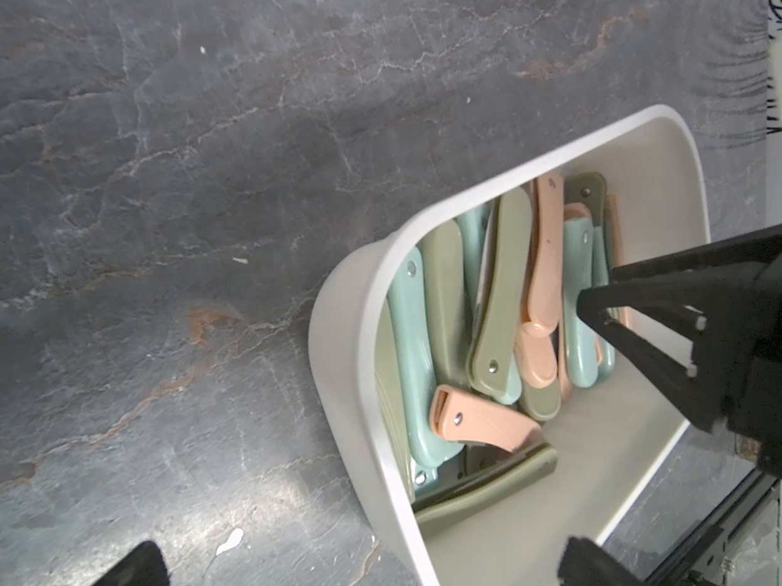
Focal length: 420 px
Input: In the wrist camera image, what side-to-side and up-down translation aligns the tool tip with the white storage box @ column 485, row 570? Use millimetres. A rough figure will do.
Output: 55 millimetres to the right; 89 millimetres down.
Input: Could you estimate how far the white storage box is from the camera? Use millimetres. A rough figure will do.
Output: 187 millimetres.
